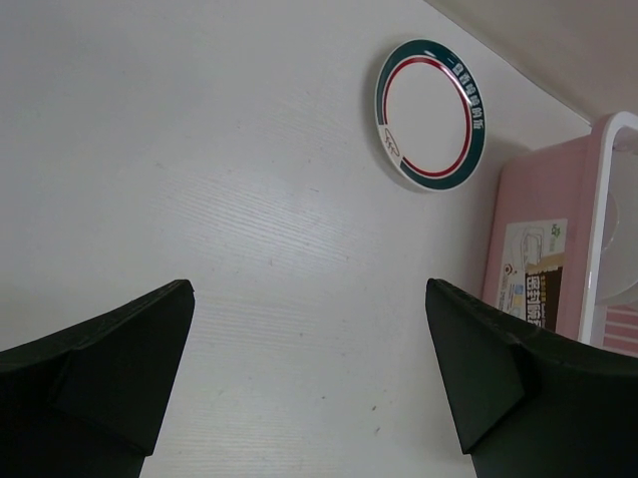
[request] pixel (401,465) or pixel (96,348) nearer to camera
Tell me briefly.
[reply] Depth-wise, of pixel (401,465) and pixel (96,348), the nearer is pixel (96,348).
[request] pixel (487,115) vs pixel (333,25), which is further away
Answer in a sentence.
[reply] In terms of distance to the camera, between pixel (487,115) and pixel (333,25) the larger belongs to pixel (487,115).
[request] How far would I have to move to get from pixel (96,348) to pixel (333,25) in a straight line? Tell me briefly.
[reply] The distance of pixel (96,348) from pixel (333,25) is about 41.7 centimeters.
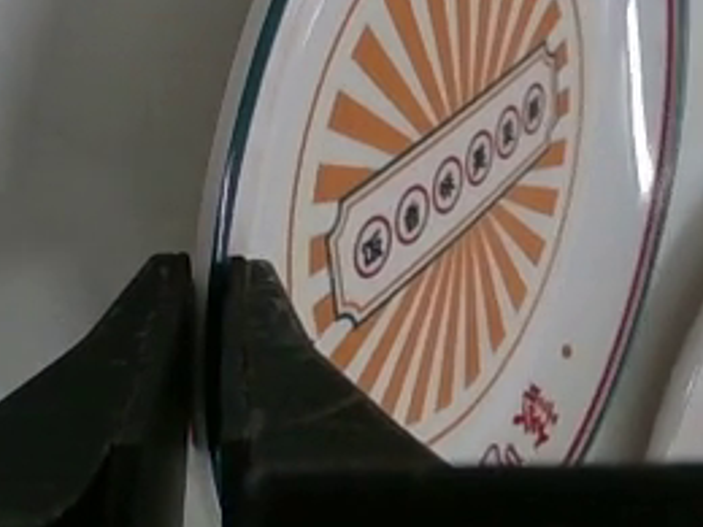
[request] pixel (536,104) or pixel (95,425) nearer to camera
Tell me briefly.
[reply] Depth-wise, of pixel (536,104) and pixel (95,425), the nearer is pixel (95,425).
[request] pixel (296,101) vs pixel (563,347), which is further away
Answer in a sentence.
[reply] In terms of distance to the camera, between pixel (296,101) and pixel (563,347) the larger belongs to pixel (563,347).
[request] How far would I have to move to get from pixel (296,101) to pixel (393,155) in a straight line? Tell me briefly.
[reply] The distance of pixel (296,101) from pixel (393,155) is about 3.3 centimeters.
